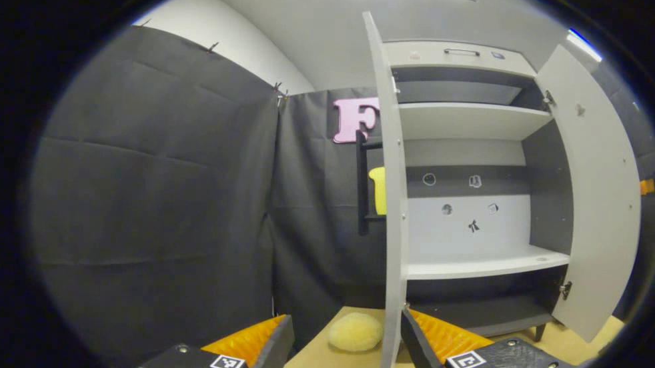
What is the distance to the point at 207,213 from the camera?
2.471ft

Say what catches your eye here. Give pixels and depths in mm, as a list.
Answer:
- yellow sponge [355,332]: 514 mm

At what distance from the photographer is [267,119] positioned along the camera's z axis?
3.958 feet

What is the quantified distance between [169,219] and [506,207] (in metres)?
1.23

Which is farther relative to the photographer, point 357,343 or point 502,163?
point 502,163

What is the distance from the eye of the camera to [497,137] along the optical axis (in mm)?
601

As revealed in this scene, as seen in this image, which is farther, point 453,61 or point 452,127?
point 452,127

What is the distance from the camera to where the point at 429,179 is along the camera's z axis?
0.71 m

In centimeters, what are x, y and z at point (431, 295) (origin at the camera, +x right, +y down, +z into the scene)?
(36.6, 44.1, 59.5)

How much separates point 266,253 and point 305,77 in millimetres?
2680

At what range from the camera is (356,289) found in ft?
2.93

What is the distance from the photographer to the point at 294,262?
984mm

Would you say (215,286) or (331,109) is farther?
(331,109)

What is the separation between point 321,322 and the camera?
91.5cm

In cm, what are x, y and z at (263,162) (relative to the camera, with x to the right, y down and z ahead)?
(-34.5, -13.8, 111.9)

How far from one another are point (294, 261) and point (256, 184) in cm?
47.6

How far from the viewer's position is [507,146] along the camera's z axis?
0.60 m

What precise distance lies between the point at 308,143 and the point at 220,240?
71.3 cm
